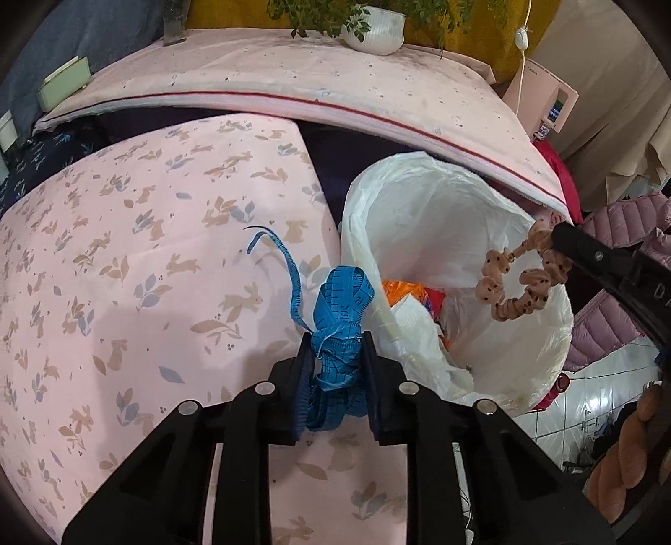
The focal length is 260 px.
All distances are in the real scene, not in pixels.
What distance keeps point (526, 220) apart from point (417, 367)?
9.28 inches

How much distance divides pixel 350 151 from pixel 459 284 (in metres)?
0.251

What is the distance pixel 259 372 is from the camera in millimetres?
141

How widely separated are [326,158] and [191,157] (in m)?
0.193

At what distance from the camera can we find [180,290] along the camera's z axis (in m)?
0.157

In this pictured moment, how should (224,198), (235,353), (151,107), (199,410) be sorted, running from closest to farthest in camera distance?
1. (199,410)
2. (235,353)
3. (224,198)
4. (151,107)

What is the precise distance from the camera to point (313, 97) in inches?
10.50

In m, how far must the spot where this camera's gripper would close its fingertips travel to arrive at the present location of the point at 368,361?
0.037

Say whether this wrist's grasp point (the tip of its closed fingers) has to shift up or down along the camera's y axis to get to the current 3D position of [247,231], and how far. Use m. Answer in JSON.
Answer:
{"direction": "up", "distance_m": 0.066}

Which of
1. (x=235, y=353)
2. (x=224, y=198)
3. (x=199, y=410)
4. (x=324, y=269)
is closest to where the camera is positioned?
(x=199, y=410)

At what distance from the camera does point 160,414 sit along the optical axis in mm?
114

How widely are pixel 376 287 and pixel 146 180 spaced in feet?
0.823

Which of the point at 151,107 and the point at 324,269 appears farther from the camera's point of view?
the point at 151,107

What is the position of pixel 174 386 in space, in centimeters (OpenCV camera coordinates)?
(-10.0, 7.1, 12.6)

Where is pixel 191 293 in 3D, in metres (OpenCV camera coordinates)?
(-0.100, 0.014, 0.158)

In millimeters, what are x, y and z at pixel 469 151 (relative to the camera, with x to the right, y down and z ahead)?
(171, -155, 273)

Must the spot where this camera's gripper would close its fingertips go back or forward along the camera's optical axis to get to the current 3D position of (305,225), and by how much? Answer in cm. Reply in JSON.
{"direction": "forward", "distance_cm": 6.8}

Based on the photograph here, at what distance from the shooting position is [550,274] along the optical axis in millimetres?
115

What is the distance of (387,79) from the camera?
355 millimetres

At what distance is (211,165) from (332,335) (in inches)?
8.54

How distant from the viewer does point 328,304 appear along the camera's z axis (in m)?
0.117

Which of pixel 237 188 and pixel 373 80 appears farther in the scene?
pixel 373 80

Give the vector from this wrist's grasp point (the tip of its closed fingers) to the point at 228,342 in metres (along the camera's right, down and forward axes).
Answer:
(-0.067, 0.009, 0.016)

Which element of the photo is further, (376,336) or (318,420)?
(376,336)

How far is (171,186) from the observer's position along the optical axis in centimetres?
20.3

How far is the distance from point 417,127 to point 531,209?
23.3 centimetres

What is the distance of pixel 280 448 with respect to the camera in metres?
0.120
